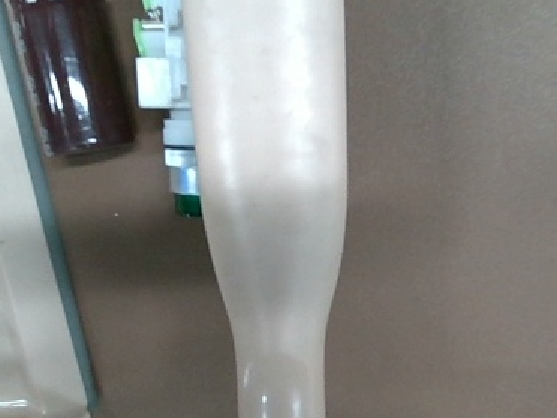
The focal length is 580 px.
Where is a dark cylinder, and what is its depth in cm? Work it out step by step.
Pixel: (60, 17)
Endpoints: (29, 76), (116, 55)
Size in pixels = sqrt((116 - 29)^2 + (76 - 55)^2) = 89 px
Actual size ≈ 2.7 cm
Distance = focal length * actual size / size in pixels = 580 * 2.7 / 89 = 17.6 cm
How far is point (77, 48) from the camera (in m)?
0.178
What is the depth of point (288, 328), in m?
0.143
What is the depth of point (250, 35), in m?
0.128
